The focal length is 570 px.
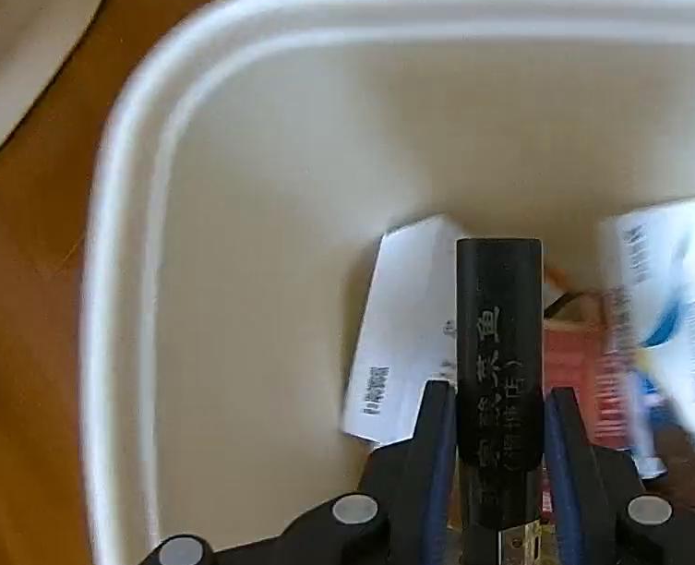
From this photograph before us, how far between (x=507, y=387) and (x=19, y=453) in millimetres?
450

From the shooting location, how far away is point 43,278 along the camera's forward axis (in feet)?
1.398

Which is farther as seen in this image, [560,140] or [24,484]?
[24,484]

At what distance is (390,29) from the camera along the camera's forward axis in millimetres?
151

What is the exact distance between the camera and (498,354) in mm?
113

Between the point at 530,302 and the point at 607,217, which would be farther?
the point at 607,217

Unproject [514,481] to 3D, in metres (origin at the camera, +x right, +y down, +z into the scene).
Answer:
(0.033, 0.042, 0.110)

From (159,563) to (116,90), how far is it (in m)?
0.448

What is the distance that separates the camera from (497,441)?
11.1cm

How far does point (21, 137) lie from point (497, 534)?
512 millimetres

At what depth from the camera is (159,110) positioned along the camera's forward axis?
0.165m

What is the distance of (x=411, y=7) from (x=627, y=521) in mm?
136

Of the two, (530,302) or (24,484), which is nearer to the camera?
(530,302)

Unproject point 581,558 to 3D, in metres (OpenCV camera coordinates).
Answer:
(0.030, 0.039, 0.068)

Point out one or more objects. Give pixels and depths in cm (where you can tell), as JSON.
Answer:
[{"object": "red wrapper", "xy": [583, 362]}, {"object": "white carton", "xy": [398, 317]}, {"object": "white-and-blue box", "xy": [686, 299], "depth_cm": 22.6}, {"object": "open cream trash bin", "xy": [158, 77], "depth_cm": 16.4}, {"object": "slim black packet", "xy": [498, 306], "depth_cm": 11.4}]

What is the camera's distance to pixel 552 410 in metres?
0.105

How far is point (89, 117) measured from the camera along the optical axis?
0.439 m

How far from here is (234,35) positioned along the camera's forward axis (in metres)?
0.161
